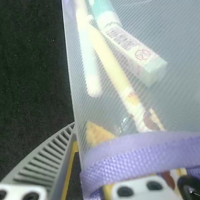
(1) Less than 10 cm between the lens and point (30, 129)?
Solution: nope
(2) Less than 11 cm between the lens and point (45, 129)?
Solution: nope
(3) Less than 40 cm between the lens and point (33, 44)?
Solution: yep
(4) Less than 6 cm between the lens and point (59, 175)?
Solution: nope
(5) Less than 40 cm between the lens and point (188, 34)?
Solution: yep
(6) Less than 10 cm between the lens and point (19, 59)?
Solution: nope
